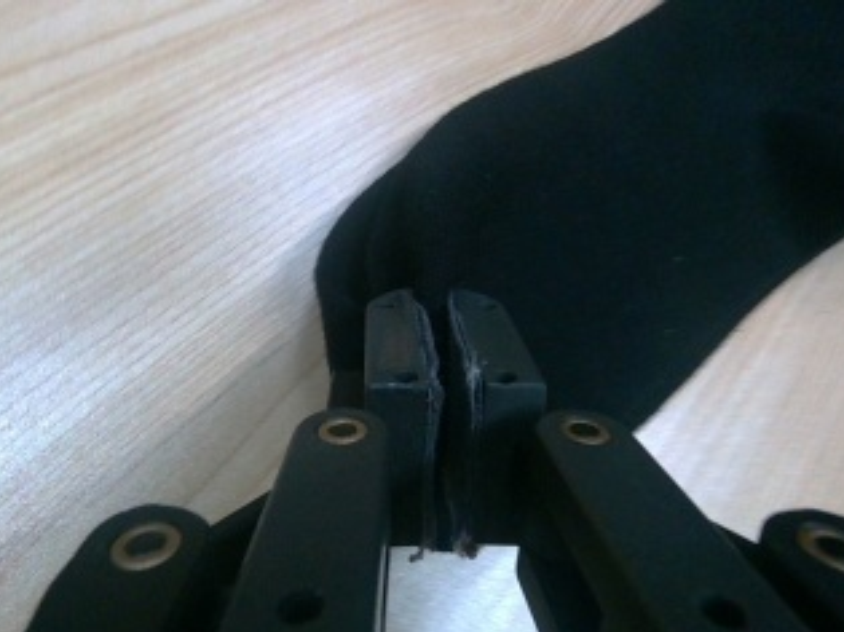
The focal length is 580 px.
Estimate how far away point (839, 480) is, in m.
0.138
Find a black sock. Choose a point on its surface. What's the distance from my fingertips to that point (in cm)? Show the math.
Where the fingertips would meet: pixel (424, 360), depth ≈ 11.4 cm
Black sock: pixel (628, 188), depth ≈ 14.3 cm
Forward = object depth − fingertip depth = 14.3 − 11.4 = 2.9 cm
Right of the fingertips ≈ 5.3 cm
Down from the fingertips ≈ -4.0 cm
Straight-line distance = √(forward² + right² + down²) = √(2.9² + 5.3² + (-4.0)²) = 7.2 cm
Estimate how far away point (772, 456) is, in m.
0.137
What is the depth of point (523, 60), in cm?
16.5
